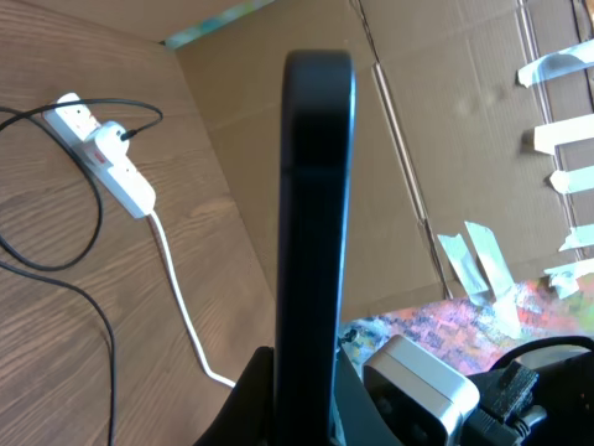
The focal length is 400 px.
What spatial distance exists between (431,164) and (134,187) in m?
0.66

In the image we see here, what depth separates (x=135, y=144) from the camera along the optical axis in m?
0.70

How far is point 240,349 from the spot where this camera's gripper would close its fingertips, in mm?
790

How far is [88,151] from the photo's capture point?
53.6 cm

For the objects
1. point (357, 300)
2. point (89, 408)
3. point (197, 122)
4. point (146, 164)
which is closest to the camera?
point (89, 408)

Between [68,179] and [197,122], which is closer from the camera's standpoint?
[68,179]

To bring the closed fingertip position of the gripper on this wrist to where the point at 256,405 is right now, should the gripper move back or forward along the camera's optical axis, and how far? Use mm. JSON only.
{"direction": "back", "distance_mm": 29}

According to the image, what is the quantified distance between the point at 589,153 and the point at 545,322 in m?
0.42

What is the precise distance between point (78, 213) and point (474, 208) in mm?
831

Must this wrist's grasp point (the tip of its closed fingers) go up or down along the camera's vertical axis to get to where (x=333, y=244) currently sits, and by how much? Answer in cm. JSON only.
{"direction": "up", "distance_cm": 3.1}

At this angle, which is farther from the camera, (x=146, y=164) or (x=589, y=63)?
(x=589, y=63)

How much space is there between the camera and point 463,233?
0.98 m

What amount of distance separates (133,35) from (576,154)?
97.2 cm

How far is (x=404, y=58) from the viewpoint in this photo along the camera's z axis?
2.944ft

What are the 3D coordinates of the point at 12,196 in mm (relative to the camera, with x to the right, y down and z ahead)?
(-322, -30, 442)

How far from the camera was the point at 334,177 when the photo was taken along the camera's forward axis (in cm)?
5.7

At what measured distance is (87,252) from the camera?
20.47 inches

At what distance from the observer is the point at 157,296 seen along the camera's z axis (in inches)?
24.91

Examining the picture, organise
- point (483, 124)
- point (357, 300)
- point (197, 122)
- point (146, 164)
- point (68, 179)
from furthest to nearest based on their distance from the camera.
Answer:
point (357, 300)
point (197, 122)
point (483, 124)
point (146, 164)
point (68, 179)

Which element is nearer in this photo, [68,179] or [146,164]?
[68,179]

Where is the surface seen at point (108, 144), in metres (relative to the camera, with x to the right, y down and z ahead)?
(-0.259, -0.108, 0.541)

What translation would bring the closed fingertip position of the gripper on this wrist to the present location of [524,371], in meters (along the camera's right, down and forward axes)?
(0.119, 0.041, 0.110)

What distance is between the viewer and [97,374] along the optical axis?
47.9cm

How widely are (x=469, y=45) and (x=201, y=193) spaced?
661 millimetres

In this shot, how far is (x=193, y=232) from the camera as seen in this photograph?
799mm

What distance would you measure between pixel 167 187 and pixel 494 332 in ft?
2.86

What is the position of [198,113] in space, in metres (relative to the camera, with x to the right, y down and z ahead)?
(-0.249, -0.276, 1.005)
